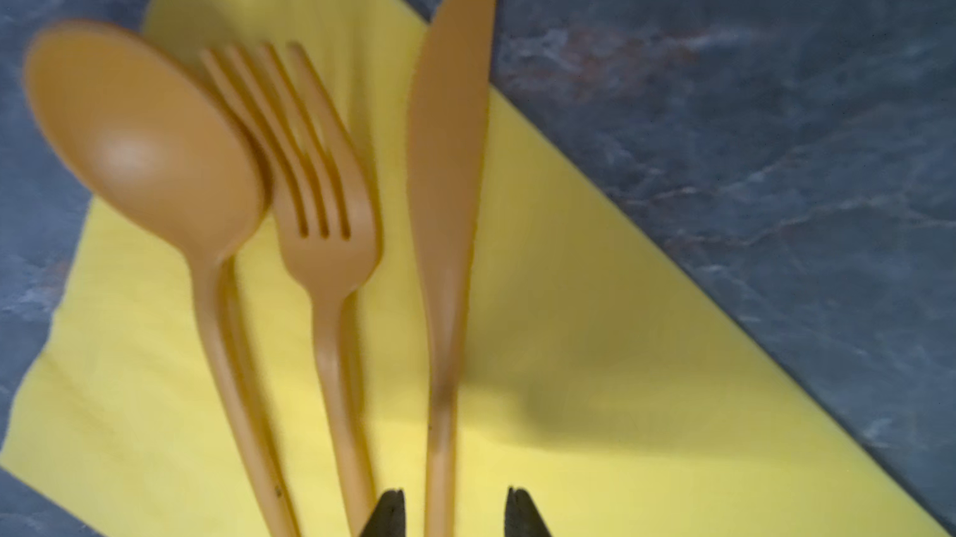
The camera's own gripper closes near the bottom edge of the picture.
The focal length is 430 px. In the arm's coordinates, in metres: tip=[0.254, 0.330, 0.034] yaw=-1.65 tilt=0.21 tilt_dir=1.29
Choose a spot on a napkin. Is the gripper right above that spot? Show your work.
Napkin: at (727, 520)
Spot straight below the gripper: (462, 451)
Gap right in the picture: about 0.067 m
Gap up in the picture: about -0.012 m
Picture right, in the arm's axes = (cos(yaw), sin(yaw)) = (cos(-1.65), sin(-1.65)) = (-0.079, -0.997)
Picture up, in the arm's axes = (-sin(yaw), cos(yaw)) = (0.997, -0.079)
Move = gap right * picture right + gap up * picture up = 0.067 * (-0.079, -0.997) + (-0.012) * (0.997, -0.079) = (-0.017, -0.066) m
Goal = tip + move = (0.254, 0.330) + (-0.017, -0.066) = (0.237, 0.264) m
Length of the move = sqrt((-0.017)^2 + (-0.066)^2) = 0.068 m
Lined up (within 0.02 m)? 0.068 >= 0.02, so no
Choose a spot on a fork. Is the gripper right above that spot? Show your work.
Fork: at (322, 196)
Spot straight below the gripper: (462, 451)
Gap right in the picture: about -0.029 m
Gap up in the picture: about 0.062 m
Picture right, in the arm's axes = (cos(yaw), sin(yaw)) = (cos(-1.65), sin(-1.65)) = (-0.079, -0.997)
Picture up, in the arm's axes = (-sin(yaw), cos(yaw)) = (0.997, -0.079)
Move = gap right * picture right + gap up * picture up = -0.029 * (-0.079, -0.997) + 0.062 * (0.997, -0.079) = (0.064, 0.024) m
Goal = tip + move = (0.254, 0.330) + (0.064, 0.024) = (0.318, 0.354) m
Length of the move = sqrt(0.064^2 + 0.024^2) = 0.068 m
Lined up (within 0.02 m)? 0.068 >= 0.02, so no
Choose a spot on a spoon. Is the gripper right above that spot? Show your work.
Spoon: at (141, 133)
Spot straight below the gripper: (462, 451)
Gap right in the picture: about -0.057 m
Gap up in the picture: about 0.075 m
Picture right, in the arm's axes = (cos(yaw), sin(yaw)) = (cos(-1.65), sin(-1.65)) = (-0.079, -0.997)
Picture up, in the arm's axes = (-sin(yaw), cos(yaw)) = (0.997, -0.079)
Move = gap right * picture right + gap up * picture up = -0.057 * (-0.079, -0.997) + 0.075 * (0.997, -0.079) = (0.079, 0.051) m
Goal = tip + move = (0.254, 0.330) + (0.079, 0.051) = (0.333, 0.381) m
Length of the move = sqrt(0.079^2 + 0.051^2) = 0.094 m
Lined up (within 0.02 m)? 0.094 >= 0.02, so no
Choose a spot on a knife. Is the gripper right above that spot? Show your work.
Knife: at (449, 96)
Spot straight below the gripper: (462, 451)
Gap right in the picture: about -0.003 m
Gap up in the picture: about 0.080 m
Picture right, in the arm's axes = (cos(yaw), sin(yaw)) = (cos(-1.65), sin(-1.65)) = (-0.079, -0.997)
Picture up, in the arm's axes = (-sin(yaw), cos(yaw)) = (0.997, -0.079)
Move = gap right * picture right + gap up * picture up = -0.003 * (-0.079, -0.997) + 0.080 * (0.997, -0.079) = (0.080, -0.003) m
Goal = tip + move = (0.254, 0.330) + (0.080, -0.003) = (0.334, 0.327) m
Length of the move = sqrt(0.080^2 + (-0.003)^2) = 0.080 m
Lined up (within 0.02 m)? 0.080 >= 0.02, so no
